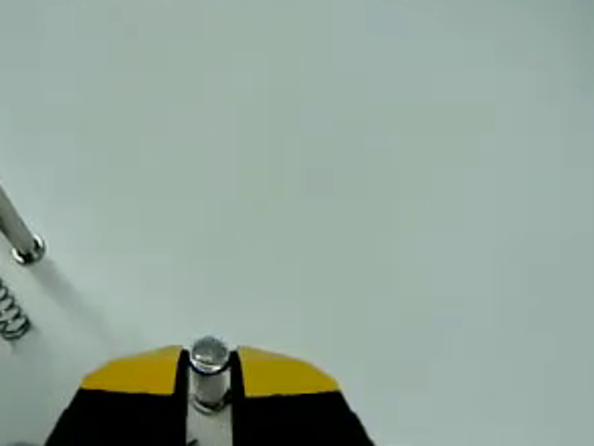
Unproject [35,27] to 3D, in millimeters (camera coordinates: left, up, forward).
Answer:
(205, 153, 266)

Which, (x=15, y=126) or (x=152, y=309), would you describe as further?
(x=15, y=126)

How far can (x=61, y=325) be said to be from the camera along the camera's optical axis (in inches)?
6.37

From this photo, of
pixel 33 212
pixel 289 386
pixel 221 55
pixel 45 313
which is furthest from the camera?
pixel 221 55

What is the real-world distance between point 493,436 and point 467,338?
0.170 feet

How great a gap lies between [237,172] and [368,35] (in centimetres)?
17.5

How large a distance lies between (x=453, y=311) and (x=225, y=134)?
15.5 centimetres

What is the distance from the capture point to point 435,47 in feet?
1.043

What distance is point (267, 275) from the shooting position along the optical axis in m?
0.193

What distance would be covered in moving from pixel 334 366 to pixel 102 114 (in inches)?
7.43

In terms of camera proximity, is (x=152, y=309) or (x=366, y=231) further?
(x=366, y=231)

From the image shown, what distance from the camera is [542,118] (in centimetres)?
29.1

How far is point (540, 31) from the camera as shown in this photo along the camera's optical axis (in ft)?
1.252

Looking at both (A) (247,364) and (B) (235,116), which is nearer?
(A) (247,364)

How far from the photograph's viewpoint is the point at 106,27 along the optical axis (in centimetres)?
27.5

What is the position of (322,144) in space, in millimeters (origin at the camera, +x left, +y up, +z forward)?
(-15, 44, 240)

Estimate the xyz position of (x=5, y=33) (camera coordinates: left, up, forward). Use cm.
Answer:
(23.1, 14.8, 25.9)

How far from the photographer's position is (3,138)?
0.677ft

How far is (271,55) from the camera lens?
0.914 feet

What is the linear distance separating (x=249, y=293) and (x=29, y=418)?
111mm

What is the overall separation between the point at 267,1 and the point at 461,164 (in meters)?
0.206

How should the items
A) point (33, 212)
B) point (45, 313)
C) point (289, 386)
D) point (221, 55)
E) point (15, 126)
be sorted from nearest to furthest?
point (289, 386) → point (45, 313) → point (33, 212) → point (15, 126) → point (221, 55)

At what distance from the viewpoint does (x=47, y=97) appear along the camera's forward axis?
228 millimetres
